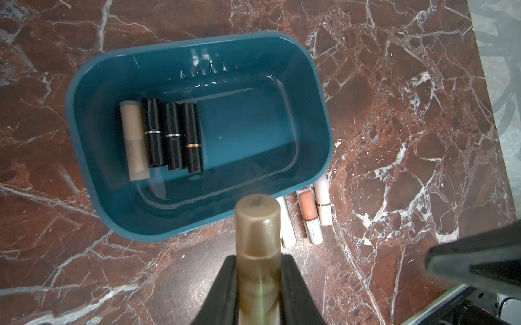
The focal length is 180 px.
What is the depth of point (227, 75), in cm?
24.3
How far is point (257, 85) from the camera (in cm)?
25.9
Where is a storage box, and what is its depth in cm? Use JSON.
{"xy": [73, 118], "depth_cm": 15.5}
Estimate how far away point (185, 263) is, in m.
0.230
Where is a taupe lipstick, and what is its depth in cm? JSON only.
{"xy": [257, 225], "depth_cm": 7.0}
